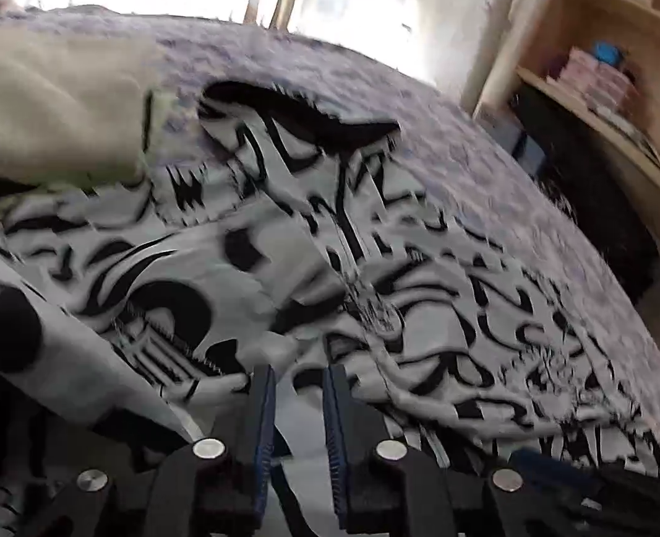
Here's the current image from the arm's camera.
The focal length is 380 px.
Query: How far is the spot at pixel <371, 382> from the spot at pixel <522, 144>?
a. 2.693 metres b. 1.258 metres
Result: b
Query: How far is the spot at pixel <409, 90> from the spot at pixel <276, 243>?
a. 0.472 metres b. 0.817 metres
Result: b
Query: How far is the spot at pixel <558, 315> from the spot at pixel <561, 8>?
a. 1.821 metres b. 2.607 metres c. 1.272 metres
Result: c
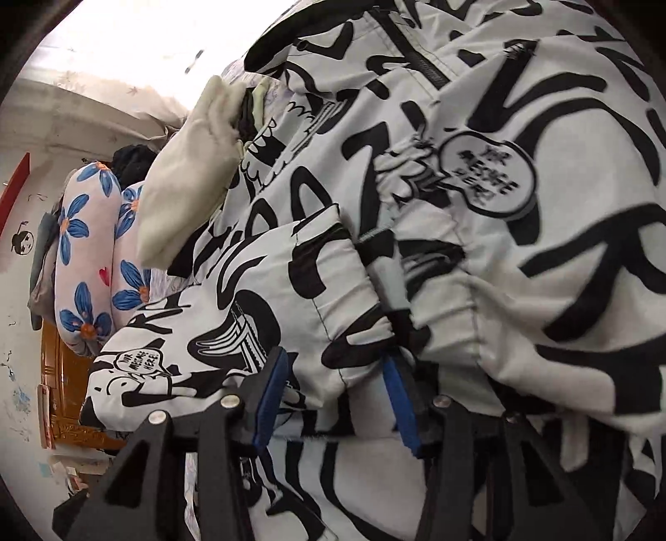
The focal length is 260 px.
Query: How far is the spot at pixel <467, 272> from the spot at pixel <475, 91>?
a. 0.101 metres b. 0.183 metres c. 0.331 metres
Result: a
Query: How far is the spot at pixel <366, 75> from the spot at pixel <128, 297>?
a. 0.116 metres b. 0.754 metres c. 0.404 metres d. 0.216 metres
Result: b
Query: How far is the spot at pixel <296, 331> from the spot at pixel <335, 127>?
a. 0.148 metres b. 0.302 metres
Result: a
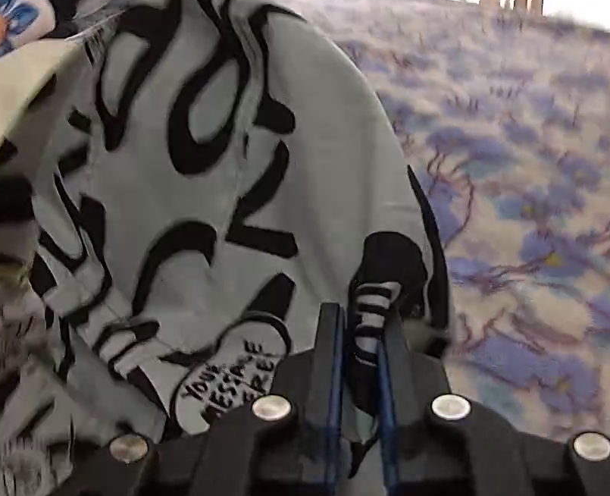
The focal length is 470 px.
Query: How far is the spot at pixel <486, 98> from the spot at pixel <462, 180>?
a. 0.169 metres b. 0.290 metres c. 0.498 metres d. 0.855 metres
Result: a
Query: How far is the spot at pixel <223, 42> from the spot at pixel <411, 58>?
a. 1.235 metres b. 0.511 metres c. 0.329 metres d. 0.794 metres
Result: b
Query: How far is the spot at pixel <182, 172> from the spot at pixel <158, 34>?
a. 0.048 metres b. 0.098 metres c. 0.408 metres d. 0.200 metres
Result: a
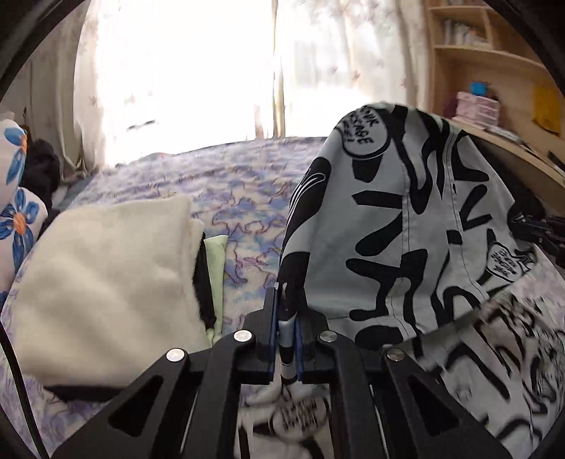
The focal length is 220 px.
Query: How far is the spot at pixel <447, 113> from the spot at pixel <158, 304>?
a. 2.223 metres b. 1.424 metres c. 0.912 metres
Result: b
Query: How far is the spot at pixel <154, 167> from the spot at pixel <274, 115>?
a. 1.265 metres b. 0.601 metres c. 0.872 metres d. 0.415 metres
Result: b
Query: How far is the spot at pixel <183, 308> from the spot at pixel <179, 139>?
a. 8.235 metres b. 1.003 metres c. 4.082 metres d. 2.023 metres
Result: b
